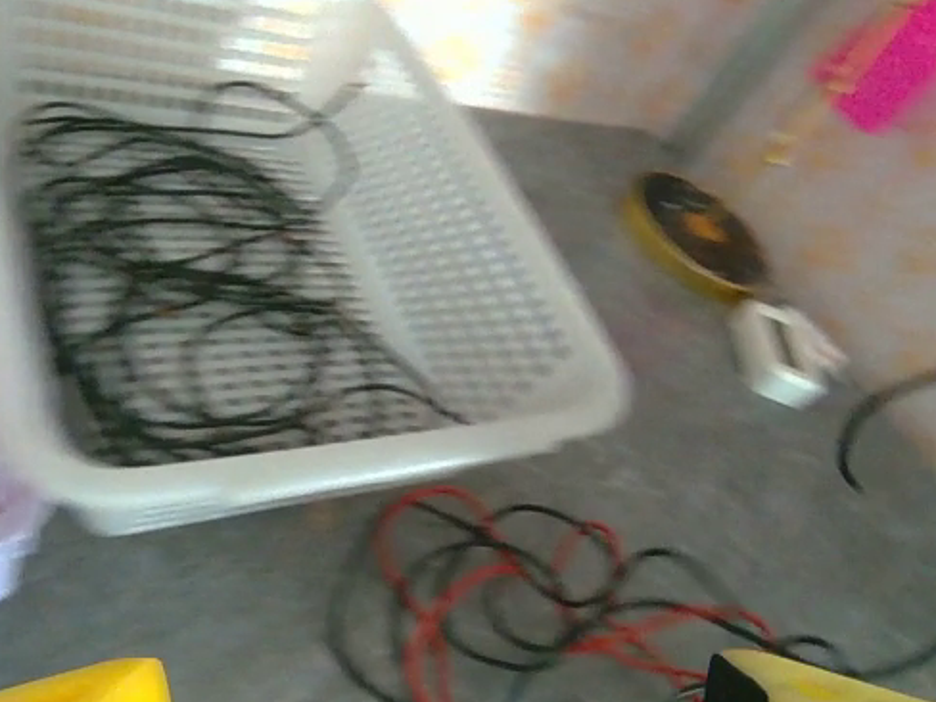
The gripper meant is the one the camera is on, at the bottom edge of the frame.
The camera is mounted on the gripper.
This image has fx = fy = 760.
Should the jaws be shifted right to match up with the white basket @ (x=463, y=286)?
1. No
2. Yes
2. Yes
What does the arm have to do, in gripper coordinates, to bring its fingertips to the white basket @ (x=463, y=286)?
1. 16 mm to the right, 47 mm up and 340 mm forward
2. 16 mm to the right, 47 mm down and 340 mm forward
2. 16 mm to the right, 47 mm down and 340 mm forward
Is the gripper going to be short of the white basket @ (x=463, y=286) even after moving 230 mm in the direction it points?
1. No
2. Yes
2. Yes
